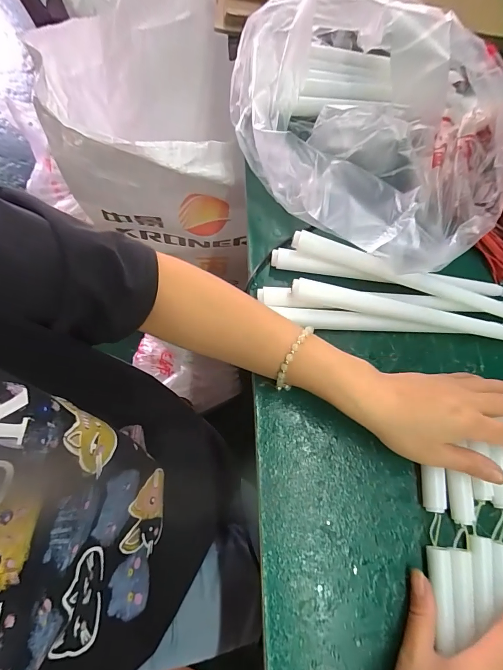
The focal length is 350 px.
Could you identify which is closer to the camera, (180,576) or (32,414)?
(32,414)

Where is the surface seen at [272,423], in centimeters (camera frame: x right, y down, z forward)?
(1.9, 7.8, 29.3)

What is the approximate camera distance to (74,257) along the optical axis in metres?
0.227

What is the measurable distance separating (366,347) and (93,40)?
0.547 meters

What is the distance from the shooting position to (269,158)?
0.382m

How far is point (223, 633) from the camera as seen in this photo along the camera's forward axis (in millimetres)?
403

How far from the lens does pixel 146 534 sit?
0.373 m

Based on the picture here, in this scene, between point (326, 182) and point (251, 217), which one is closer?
point (326, 182)

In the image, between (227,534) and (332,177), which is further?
(227,534)

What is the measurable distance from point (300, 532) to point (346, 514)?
40mm

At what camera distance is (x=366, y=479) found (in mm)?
274

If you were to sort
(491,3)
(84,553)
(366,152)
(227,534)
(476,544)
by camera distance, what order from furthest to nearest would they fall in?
(491,3)
(227,534)
(366,152)
(84,553)
(476,544)

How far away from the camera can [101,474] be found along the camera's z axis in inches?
11.46

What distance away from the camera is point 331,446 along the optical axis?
28.5 centimetres

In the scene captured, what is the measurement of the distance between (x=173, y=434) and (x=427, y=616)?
35.3 cm

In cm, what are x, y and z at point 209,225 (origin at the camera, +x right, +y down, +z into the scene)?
(-6.6, -18.1, 60.8)

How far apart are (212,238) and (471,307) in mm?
444

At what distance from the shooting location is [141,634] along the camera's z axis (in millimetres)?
341

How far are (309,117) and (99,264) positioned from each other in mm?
316

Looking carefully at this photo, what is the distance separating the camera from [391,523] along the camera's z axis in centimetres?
26.0

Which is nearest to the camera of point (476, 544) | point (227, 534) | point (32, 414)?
point (32, 414)

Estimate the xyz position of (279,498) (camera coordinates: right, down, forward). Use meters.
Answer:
(0.024, 0.133, 0.268)

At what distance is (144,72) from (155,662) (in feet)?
2.688
